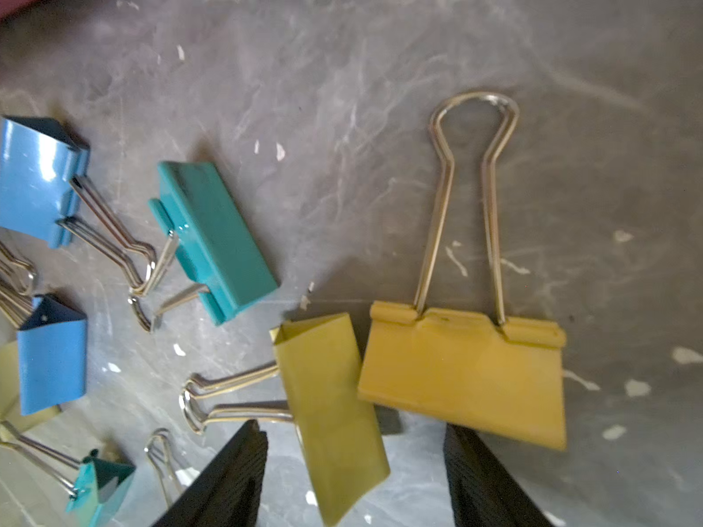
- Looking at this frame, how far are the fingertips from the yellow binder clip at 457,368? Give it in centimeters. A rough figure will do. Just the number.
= 4
